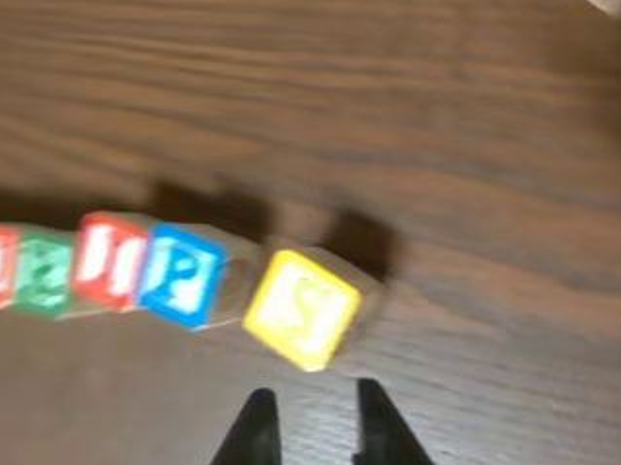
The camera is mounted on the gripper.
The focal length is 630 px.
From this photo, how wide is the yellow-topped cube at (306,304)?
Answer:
0.031 meters
